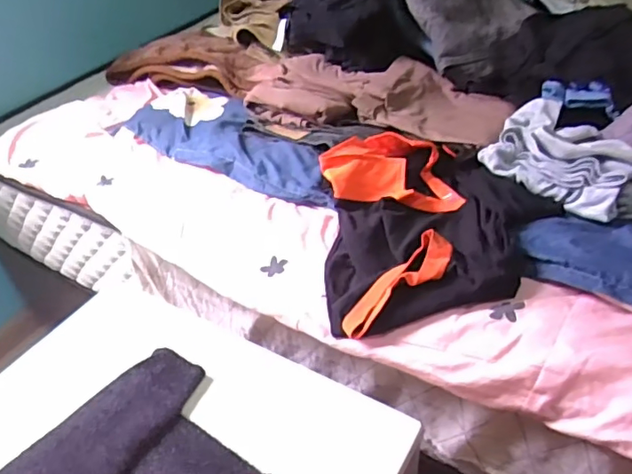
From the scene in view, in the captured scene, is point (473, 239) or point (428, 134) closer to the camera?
point (473, 239)

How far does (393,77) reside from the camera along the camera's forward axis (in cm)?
98.3

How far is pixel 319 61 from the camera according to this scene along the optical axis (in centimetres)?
107.1

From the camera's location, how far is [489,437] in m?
0.653

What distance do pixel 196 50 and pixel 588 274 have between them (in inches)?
32.46

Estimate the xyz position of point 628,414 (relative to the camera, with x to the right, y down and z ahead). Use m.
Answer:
(0.282, 0.161, 0.534)

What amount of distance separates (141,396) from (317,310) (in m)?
0.230

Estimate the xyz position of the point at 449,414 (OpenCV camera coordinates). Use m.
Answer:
(0.153, 0.205, 0.664)

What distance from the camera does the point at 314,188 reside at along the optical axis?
803 mm

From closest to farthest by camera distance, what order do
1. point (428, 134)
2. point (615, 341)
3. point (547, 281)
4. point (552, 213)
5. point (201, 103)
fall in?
point (615, 341) → point (547, 281) → point (552, 213) → point (428, 134) → point (201, 103)

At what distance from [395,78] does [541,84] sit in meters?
0.228

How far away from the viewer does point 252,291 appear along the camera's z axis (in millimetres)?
723

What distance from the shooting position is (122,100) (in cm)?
108.9

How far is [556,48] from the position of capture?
2.946 ft

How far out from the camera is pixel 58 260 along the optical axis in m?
1.007

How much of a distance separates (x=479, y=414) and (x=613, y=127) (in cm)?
46.7

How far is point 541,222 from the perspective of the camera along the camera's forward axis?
0.685m

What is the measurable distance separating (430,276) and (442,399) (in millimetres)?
149

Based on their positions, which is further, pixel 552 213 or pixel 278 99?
pixel 278 99

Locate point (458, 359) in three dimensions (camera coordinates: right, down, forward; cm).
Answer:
(14.7, 12.7, 59.8)

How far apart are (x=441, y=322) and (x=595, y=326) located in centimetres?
14.8

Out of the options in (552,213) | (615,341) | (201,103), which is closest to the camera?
(615,341)
